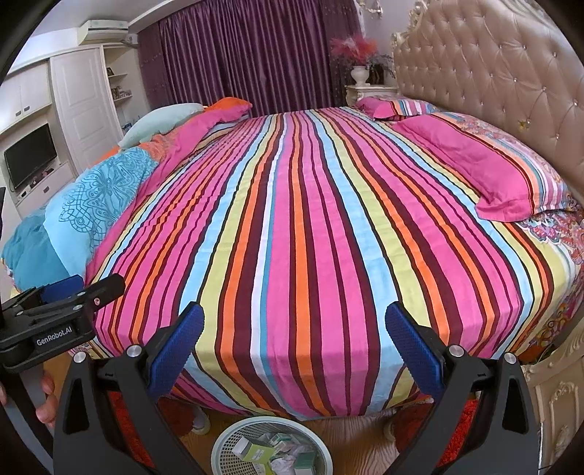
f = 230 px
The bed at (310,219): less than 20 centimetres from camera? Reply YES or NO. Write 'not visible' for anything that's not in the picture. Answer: NO.
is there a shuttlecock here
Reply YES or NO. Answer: NO.
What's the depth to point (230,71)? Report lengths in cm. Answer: 211.7
